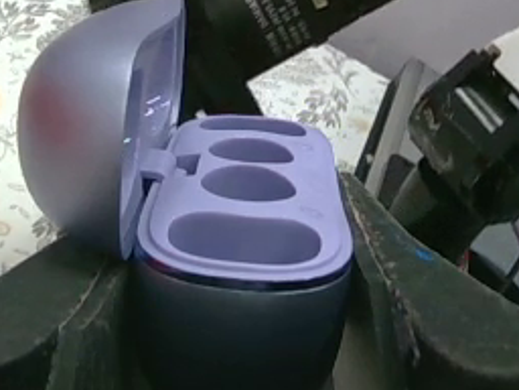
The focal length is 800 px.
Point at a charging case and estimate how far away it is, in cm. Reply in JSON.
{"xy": [221, 208], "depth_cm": 10.1}
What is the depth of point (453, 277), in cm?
9.2
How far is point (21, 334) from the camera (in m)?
0.073
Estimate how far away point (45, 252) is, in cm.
9.9
